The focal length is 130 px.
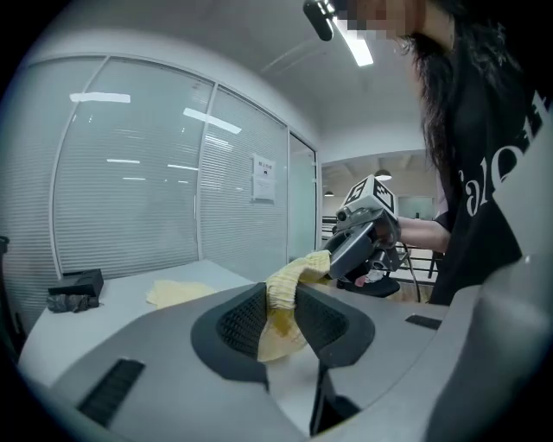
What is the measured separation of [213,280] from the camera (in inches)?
23.80

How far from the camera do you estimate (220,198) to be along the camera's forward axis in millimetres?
1038

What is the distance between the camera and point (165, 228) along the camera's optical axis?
0.733 metres

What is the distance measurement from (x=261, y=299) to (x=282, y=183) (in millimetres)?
1608

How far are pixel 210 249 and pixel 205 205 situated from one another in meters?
0.349

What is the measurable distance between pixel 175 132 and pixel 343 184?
4744mm

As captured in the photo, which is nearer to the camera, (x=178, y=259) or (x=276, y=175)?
(x=178, y=259)

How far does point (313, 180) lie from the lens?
2.335 meters

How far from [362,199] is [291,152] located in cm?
186.4

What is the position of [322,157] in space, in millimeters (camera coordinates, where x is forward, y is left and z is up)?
(2402, -915, 1284)

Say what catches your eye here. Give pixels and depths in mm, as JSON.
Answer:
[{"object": "yellow pants", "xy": [289, 280], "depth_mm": 97}]

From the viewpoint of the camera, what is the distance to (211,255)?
3.231 feet

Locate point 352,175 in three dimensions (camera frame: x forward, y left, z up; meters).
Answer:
(3.989, -2.564, 1.561)

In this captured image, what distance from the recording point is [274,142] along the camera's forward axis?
57.88 inches

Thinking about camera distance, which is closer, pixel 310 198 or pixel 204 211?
pixel 204 211

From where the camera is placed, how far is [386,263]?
0.541 ft

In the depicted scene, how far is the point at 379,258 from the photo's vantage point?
0.166 meters

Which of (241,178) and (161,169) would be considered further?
(241,178)
